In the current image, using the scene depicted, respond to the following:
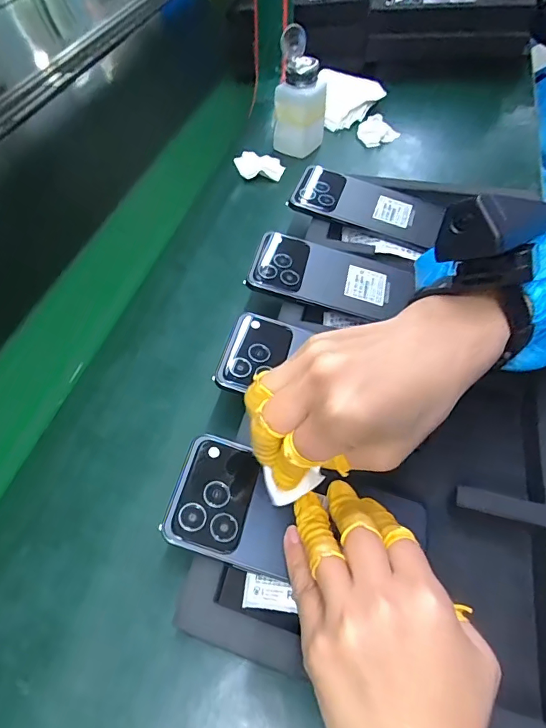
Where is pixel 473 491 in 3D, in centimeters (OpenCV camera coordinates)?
(12.6, 8.3, 30.0)

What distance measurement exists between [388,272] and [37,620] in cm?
39.8

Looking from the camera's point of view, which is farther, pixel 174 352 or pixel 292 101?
pixel 292 101

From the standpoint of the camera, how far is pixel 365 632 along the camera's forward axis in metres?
0.203

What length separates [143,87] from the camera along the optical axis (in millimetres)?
1592

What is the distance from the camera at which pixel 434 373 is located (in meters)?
0.233

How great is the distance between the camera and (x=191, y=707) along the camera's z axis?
9.73 inches

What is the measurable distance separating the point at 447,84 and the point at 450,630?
737 millimetres

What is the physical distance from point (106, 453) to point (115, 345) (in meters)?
0.110

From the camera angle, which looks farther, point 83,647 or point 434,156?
point 434,156

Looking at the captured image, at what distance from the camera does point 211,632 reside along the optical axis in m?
0.245

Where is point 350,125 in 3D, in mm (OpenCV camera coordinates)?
(103, -335, 648)

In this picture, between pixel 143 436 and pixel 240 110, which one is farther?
pixel 240 110

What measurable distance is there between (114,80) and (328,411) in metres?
1.734

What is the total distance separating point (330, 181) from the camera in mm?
487

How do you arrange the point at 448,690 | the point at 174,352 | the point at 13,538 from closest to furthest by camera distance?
the point at 448,690, the point at 13,538, the point at 174,352

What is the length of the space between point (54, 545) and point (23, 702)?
9.1 cm

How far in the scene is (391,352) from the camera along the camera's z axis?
0.768 feet

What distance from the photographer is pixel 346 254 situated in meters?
0.433

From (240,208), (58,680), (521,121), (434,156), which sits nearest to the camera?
(58,680)

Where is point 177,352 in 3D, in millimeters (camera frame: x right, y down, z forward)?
(-91, -11, 398)

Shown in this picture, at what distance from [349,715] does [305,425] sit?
0.425 ft

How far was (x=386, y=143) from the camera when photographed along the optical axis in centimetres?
62.0
